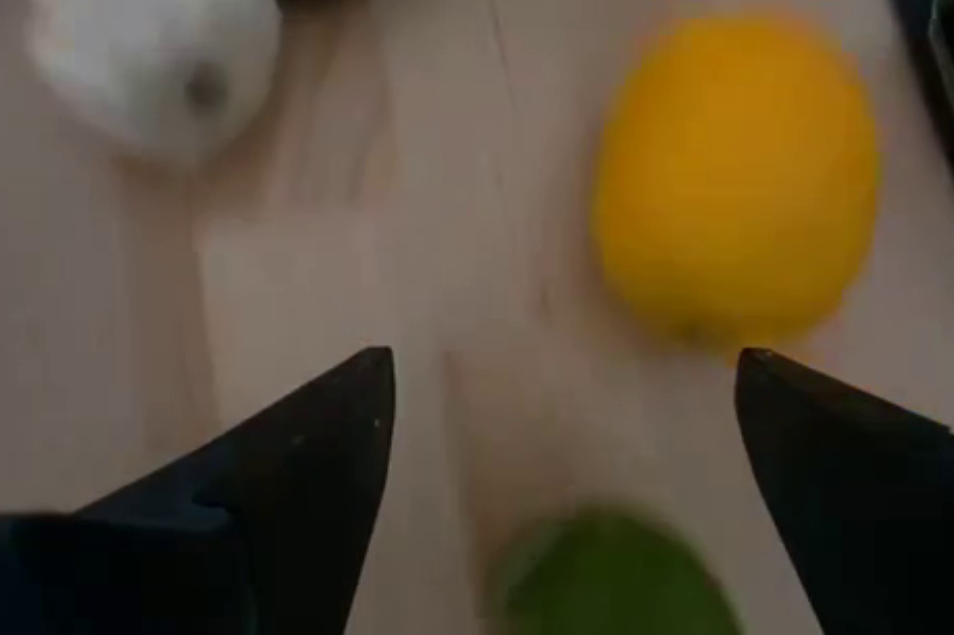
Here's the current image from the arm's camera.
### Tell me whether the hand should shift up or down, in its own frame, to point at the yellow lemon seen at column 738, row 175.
Move up.

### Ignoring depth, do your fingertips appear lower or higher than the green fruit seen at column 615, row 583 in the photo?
The fingertips are higher in the photo.

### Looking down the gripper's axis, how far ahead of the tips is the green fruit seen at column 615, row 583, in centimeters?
Around 1.0 cm forward.

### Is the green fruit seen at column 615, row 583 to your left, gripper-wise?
No.

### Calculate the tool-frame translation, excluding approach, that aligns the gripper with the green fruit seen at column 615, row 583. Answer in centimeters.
You'd move 1.1 cm right and 5.2 cm down.

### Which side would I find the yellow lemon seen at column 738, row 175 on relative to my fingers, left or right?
Right, that's it.

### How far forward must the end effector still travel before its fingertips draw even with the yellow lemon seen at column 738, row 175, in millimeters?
23 mm more.

